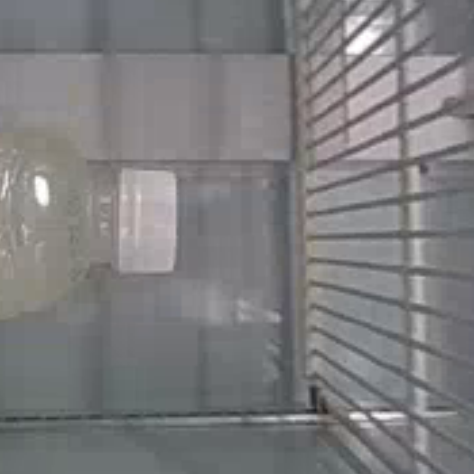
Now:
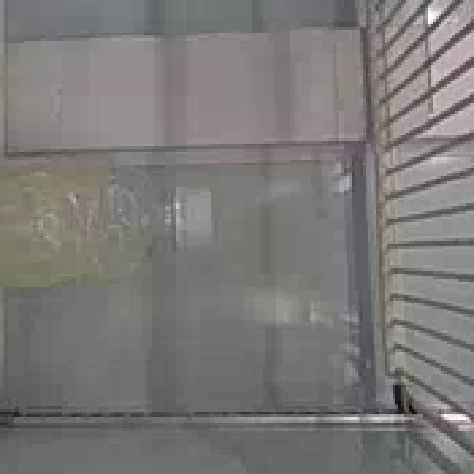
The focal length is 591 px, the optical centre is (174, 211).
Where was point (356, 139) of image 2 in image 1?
[282, 159]
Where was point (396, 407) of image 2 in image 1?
[311, 407]
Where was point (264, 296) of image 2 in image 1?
[195, 303]
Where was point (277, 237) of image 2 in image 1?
[209, 247]
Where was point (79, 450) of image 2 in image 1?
[18, 455]
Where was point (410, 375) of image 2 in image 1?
[324, 379]
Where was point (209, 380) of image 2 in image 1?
[143, 382]
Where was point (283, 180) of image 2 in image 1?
[215, 194]
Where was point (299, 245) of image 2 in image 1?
[229, 255]
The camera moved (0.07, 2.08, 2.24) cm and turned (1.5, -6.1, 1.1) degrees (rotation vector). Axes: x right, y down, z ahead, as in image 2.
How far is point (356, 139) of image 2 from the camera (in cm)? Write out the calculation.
In image 1: (282, 159)
Lens distortion: small
Corrected for the turn = (282, 159) rotated by (-1.5, 6.1, -1.1) degrees = (347, 171)
Disparity in y = 171 - 139 = 32 px
Pixels from centre = 171 - 211 = -40 px
Depth = (focal length × move down - pixels from centre × move ahead) / disparity = (591 × 2.08 - (-40) × 2.24) / 32 = (1229.28 - (-89.6)) / 32 = 1318.88 / 32 = 41.2 cm
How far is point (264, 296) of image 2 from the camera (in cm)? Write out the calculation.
In image 1: (195, 303)
Lens distortion: small
Corrected for the turn = (195, 303) rotated by (-1.5, 6.1, -1.1) degrees = (261, 319)
Disparity in y = 319 - 296 = 23 px
Pixels from centre = 319 - 211 = 108 px
Depth = (focal length × move down - pixels from centre × move ahead) / disparity = (591 × 2.08 - 108 × 2.24) / 23 = (1229.28 - 241.92) / 23 = 987.36 / 23 = 42.9 cm
